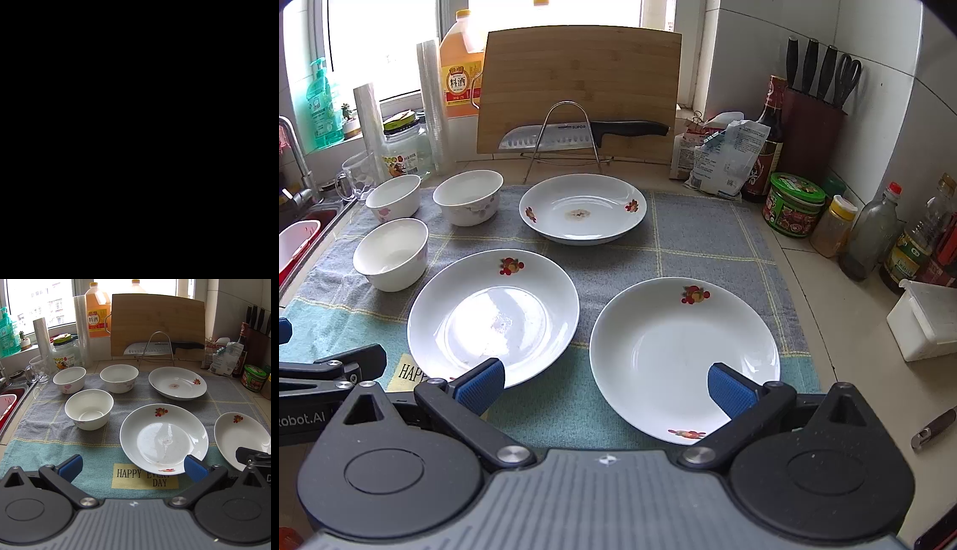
Input: How far from the camera would you say the bamboo cutting board at [579, 85] is? No need to be exact.
Output: Roughly 455 mm from the viewpoint.
Input: What's the distance from my viewpoint to the dimpled steel knife at [574, 133]? No need to be exact.
Output: The dimpled steel knife at [574, 133] sits about 482 mm away.
Input: Does the spot at pixel [661, 154] or the spot at pixel [417, 345] sit farther from the camera?
Output: It would be the spot at pixel [661, 154].
Input: dist the bamboo cutting board at [579, 85] to the spot at pixel [573, 74]? No need to be exact.
Output: roughly 25 mm
